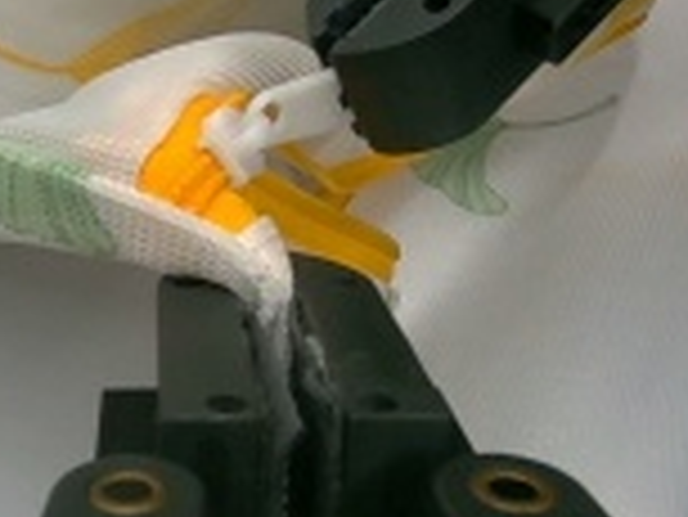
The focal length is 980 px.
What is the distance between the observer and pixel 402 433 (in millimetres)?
77

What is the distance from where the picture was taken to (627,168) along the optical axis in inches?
9.78

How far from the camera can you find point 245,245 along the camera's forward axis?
3.76 inches

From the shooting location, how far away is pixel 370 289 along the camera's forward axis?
10.0 centimetres

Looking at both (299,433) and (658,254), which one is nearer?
(299,433)

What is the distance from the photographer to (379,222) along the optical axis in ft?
0.70

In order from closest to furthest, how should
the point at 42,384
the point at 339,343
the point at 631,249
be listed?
the point at 339,343
the point at 42,384
the point at 631,249

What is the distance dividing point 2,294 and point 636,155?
156 mm

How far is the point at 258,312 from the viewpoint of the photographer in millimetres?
97

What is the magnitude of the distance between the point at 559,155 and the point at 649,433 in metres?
0.07

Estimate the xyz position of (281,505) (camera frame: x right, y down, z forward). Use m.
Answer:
(-0.006, 0.022, 0.088)

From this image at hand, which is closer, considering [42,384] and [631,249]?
[42,384]

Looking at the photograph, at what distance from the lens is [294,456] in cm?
8.8

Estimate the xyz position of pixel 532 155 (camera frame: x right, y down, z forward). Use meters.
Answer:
(0.043, -0.024, 0.240)

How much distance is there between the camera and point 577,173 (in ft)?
0.79

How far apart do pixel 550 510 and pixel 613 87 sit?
0.20 m

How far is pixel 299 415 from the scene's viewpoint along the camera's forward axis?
89 mm

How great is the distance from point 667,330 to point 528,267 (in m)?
0.03

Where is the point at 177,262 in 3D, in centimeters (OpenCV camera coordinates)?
(-1.7, 0.0, 9.7)

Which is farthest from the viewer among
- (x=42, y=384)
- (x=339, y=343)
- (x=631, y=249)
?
(x=631, y=249)

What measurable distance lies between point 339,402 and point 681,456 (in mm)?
145
